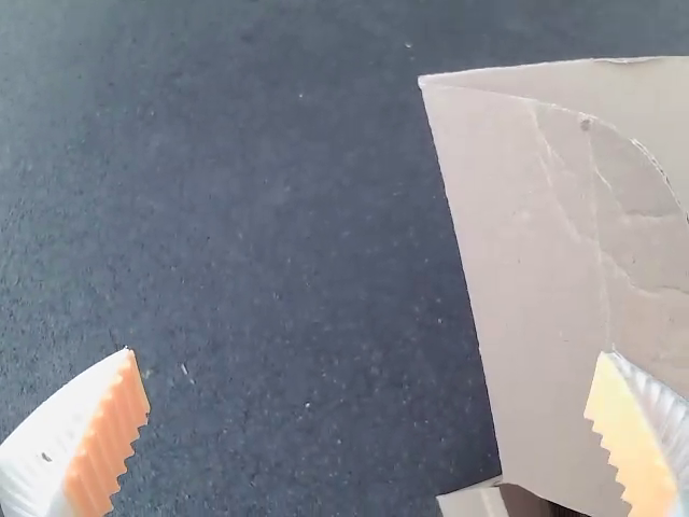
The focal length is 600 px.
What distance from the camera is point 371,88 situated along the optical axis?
351 mm

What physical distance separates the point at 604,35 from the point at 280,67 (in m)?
0.251

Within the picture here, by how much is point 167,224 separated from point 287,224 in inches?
2.60

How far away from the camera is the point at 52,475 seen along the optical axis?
0.082 meters

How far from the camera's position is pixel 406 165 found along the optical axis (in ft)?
1.076

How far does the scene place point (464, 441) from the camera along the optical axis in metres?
0.266

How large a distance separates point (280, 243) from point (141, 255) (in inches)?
2.96

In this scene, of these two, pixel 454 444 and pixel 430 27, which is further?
pixel 430 27

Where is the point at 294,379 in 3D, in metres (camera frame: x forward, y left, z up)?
(0.273, 0.036, -0.051)

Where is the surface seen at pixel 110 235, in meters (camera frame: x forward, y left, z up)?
(0.297, 0.142, 0.019)

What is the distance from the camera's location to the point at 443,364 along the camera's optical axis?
0.281 m

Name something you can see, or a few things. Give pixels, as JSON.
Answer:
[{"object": "lid", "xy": [561, 268]}]

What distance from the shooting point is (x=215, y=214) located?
0.306m

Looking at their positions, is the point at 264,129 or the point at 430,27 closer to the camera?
the point at 264,129

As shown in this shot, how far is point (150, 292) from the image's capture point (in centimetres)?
28.5

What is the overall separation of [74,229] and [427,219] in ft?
0.649

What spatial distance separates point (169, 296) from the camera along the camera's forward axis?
28.5 centimetres

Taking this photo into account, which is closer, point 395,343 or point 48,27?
point 395,343
